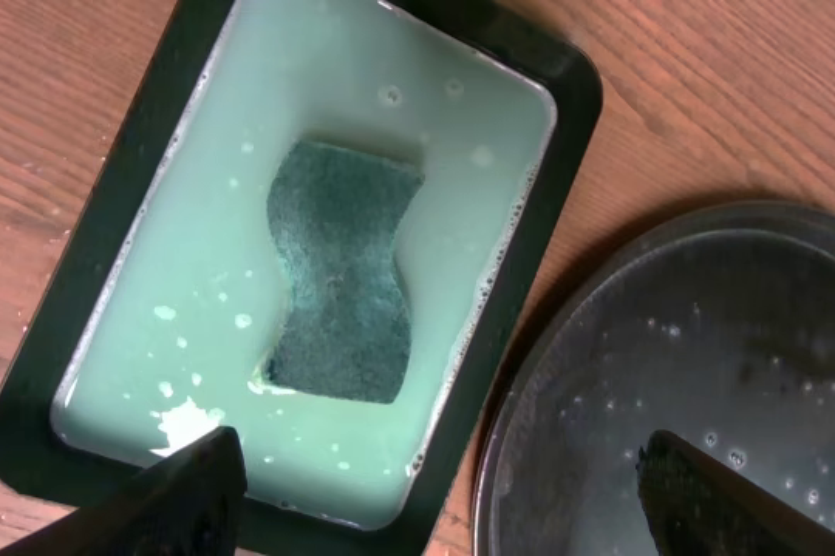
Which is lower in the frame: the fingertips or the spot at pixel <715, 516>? The spot at pixel <715, 516>
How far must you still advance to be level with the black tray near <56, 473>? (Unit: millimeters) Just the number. 82
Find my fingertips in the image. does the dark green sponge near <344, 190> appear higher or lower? Higher
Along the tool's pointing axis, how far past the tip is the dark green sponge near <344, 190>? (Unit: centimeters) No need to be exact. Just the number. 15
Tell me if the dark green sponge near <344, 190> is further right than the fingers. Nope
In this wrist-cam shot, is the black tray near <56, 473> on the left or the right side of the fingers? left
